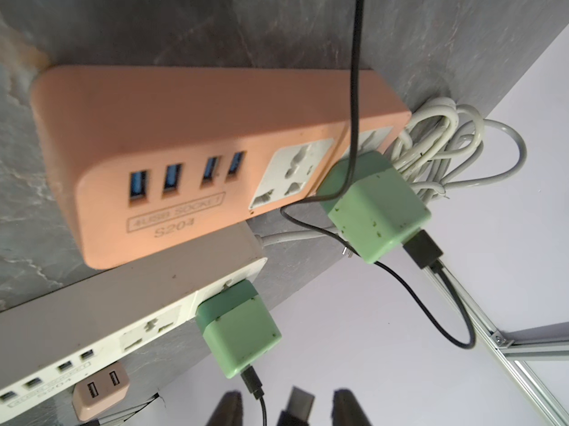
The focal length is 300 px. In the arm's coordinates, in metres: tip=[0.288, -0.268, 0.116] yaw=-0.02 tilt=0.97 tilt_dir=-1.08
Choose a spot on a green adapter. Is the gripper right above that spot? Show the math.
Green adapter: pixel (381, 213)
Going straight down, the gripper lands at: (177, 234)
Gap right in the image ~ 0.077 m
Gap up in the image ~ -0.024 m, after correcting for the viewing angle (in raw pixels, the point is above the landing spot)
Image right, in the arm's axes = (cos(yaw), sin(yaw)) = (cos(-0.02), sin(-0.02)) = (1.000, -0.020)
Image up, in the arm's axes = (-sin(yaw), cos(yaw)) = (0.020, 1.000)
Move = gap right * image right + gap up * image up = 0.077 * (1.000, -0.020) + (-0.024) * (0.020, 1.000) = (0.077, -0.026) m
Target = tip + move = (0.288, -0.268) + (0.077, -0.026) = (0.365, -0.294) m
Distance to move = sqrt(0.077**2 + (-0.026)**2) = 0.081 m
Lined up (within 0.02 m)? 0.081 >= 0.02, so no
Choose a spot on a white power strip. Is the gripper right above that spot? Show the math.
White power strip: pixel (10, 360)
Going straight down, the gripper lands at: (177, 234)
Gap right in the image ~ -0.086 m
Gap up in the image ~ -0.031 m
Image right, in the arm's axes = (cos(yaw), sin(yaw)) = (cos(-0.02), sin(-0.02)) = (1.000, -0.020)
Image up, in the arm's axes = (-sin(yaw), cos(yaw)) = (0.020, 1.000)
Move = gap right * image right + gap up * image up = -0.086 * (1.000, -0.020) + (-0.031) * (0.020, 1.000) = (-0.087, -0.029) m
Target = tip + move = (0.288, -0.268) + (-0.087, -0.029) = (0.201, -0.297) m
Distance to move = sqrt((-0.087)**2 + (-0.029)**2) = 0.092 m
Lined up (within 0.02 m)? 0.092 >= 0.02, so no
